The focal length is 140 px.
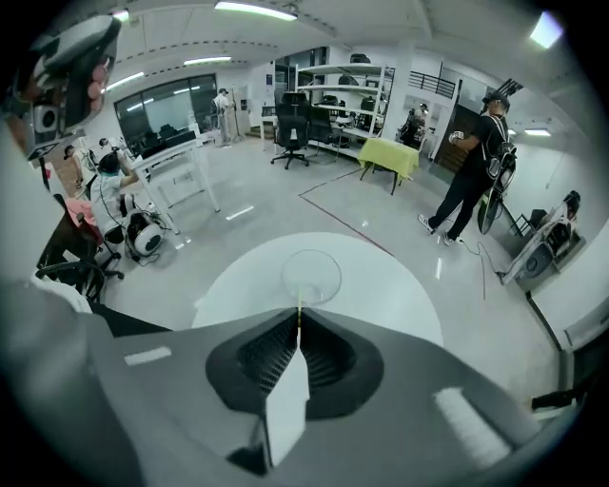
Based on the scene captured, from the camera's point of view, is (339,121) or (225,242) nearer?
(225,242)

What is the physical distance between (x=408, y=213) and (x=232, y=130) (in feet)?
18.766

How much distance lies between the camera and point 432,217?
141.8 cm

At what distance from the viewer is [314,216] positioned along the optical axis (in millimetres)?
1476

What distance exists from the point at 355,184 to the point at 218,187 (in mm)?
2030

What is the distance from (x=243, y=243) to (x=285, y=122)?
1.834 m

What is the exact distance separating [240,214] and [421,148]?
201.44 inches

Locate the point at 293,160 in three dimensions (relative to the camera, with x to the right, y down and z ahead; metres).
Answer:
(-0.183, -1.518, 2.527)

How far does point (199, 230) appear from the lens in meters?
1.327

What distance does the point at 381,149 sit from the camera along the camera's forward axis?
5.251ft

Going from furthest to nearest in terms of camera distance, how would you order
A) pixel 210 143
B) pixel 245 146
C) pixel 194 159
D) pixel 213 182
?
pixel 210 143 → pixel 245 146 → pixel 213 182 → pixel 194 159

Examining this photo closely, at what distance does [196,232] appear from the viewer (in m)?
1.312

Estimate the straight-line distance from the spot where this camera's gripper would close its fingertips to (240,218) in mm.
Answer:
1517

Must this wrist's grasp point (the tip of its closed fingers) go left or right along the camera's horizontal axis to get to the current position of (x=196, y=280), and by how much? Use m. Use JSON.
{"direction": "left", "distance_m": 0.858}

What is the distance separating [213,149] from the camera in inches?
132.87

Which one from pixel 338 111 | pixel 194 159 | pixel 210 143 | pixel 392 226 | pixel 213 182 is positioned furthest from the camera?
pixel 210 143

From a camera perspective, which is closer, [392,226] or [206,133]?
[392,226]

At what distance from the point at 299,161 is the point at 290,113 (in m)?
0.912

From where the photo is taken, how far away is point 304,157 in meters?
2.626

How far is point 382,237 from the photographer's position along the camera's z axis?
132.2 cm

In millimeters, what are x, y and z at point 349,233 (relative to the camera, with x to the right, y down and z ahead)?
(445, -63, 1337)

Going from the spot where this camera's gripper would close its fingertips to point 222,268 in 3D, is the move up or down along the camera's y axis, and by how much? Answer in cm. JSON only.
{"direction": "down", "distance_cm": 18.0}

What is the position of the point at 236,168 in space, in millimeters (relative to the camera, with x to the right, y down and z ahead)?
(-1202, -1285, 2305)

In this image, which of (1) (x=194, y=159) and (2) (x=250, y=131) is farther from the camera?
(2) (x=250, y=131)

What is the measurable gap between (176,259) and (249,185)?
1.302 meters

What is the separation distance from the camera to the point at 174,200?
5.617 feet

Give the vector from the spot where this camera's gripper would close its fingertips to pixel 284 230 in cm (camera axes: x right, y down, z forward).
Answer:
(-17.3, -14.1, 122.8)
